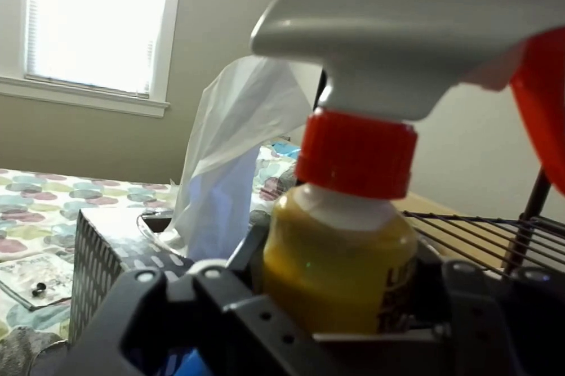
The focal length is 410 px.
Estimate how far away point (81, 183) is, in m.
2.085
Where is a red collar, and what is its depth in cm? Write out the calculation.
Location: (355, 154)
Endpoints: (302, 146), (411, 165)
Size in pixels = sqrt((411 - 302)**2 + (165 - 146)**2) = 111 px
True size ~ 3.2 cm
Depth = focal length * true size / size in pixels = 410 * 3.2 / 111 = 11.8 cm
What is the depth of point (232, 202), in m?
0.231
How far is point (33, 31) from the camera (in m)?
2.542
